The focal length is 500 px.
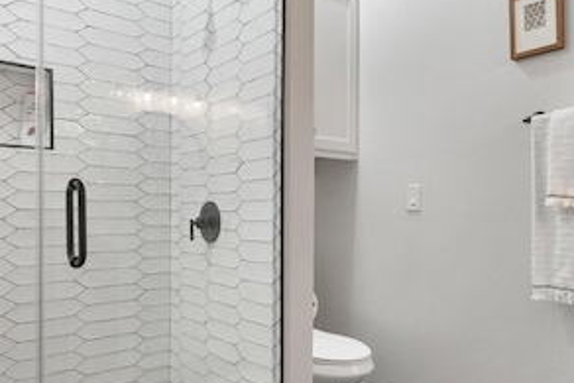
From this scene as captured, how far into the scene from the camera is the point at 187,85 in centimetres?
193

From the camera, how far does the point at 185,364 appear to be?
1983 mm

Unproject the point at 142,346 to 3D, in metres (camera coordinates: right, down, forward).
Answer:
(-0.55, 0.62, 2.00)

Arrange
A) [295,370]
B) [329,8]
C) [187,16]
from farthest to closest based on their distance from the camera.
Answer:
[329,8], [187,16], [295,370]

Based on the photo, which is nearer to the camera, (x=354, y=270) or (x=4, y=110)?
(x=4, y=110)

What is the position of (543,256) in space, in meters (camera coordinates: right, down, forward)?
(0.93, 0.24, 1.71)

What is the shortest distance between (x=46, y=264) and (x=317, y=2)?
1.65 metres

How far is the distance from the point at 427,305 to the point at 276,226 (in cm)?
96

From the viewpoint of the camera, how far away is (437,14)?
220 cm

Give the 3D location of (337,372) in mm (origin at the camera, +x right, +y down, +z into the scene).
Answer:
(211, 729, 1962)

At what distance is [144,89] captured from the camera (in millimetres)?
1866

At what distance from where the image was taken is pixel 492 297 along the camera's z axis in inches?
76.7

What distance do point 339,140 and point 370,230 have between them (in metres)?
0.48

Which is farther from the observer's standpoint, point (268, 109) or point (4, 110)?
point (4, 110)

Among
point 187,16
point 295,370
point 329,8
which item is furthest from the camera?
point 329,8

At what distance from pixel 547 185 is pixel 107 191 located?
1.51m

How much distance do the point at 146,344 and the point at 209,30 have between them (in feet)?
4.02

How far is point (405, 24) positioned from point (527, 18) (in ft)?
1.99

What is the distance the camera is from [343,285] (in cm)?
263

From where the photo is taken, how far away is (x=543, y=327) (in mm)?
1774

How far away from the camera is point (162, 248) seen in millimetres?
1935

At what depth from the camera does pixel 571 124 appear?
5.41ft

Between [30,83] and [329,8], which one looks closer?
[30,83]
